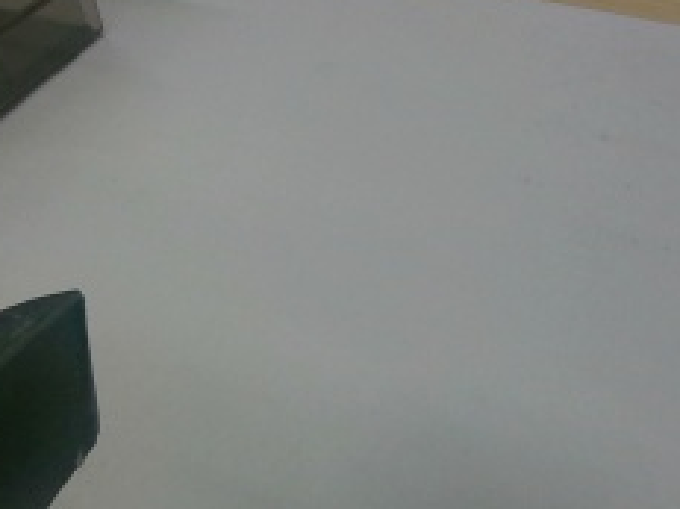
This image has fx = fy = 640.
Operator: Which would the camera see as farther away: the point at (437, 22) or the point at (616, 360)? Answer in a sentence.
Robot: Of the point at (437, 22) and the point at (616, 360), the more remote from the camera is the point at (437, 22).
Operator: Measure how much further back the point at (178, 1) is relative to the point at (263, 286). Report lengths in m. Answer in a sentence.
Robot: Along the viewing axis, the point at (178, 1) lies beyond the point at (263, 286) by 0.151 m.
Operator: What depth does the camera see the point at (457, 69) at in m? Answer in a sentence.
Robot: The distance from the camera to the point at (457, 69) is 0.334 m.
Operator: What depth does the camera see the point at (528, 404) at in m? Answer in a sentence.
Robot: The distance between the lens and the point at (528, 404) is 0.201 m.
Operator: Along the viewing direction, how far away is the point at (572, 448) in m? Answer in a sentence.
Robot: The point at (572, 448) is at a depth of 0.191 m.
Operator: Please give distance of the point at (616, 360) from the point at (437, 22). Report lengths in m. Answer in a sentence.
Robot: The vector from the point at (616, 360) to the point at (437, 22) has a length of 0.232 m.
